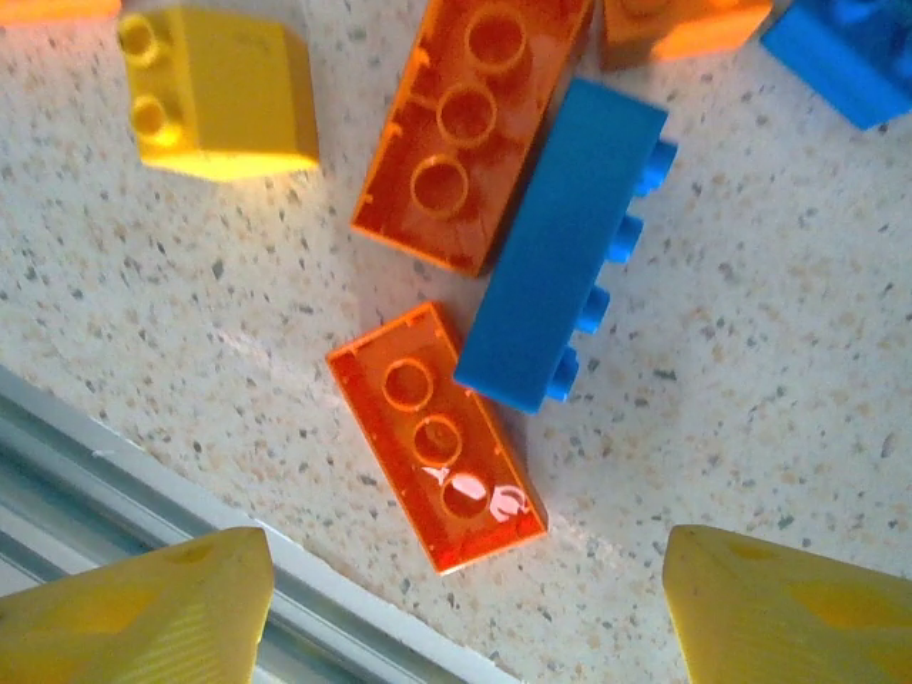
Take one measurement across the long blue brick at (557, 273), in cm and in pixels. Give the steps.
Real span ≈ 6.4 cm
Endpoints: (503, 404), (631, 98)
Span in the image = √((631 − 503)² + (404 − 98)²) = 332 px
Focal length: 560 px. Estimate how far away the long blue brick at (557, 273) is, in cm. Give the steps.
Distance = focal length × real span ÷ span in the image = 560 × 6.4 ÷ 332 = 10.8 cm
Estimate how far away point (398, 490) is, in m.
0.141
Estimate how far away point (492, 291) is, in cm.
11.3
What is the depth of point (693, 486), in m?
0.143
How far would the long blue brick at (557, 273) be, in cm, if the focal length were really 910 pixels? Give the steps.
Distance = focal length × real span ÷ span in the image = 910 × 6.4 ÷ 332 = 17.5 cm
